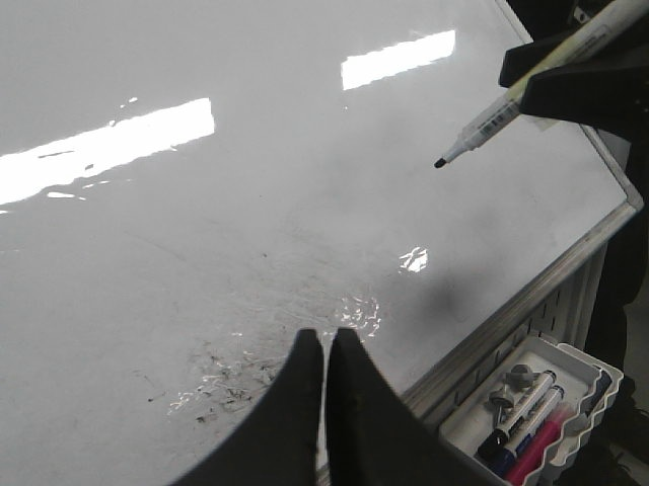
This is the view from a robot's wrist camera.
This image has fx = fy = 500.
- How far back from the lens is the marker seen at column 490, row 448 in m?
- ~0.478 metres
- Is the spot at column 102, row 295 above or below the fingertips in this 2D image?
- above
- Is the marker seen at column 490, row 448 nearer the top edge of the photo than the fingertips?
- no
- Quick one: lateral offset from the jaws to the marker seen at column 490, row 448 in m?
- right by 0.161 metres
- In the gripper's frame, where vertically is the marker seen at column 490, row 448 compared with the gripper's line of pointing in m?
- down by 0.296 metres
